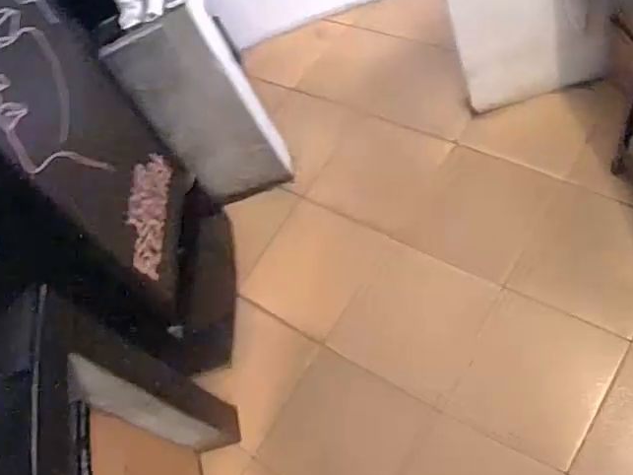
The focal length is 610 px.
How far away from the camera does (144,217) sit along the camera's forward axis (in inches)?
64.29

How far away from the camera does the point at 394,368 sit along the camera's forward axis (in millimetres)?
1733

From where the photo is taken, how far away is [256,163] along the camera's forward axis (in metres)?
2.147

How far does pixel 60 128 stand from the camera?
1.342 metres

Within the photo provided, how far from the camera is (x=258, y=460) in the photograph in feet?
5.757

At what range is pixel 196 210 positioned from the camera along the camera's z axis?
1.984 metres

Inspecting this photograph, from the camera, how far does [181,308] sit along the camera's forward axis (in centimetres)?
174.4

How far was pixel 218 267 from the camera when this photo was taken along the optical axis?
2032 millimetres
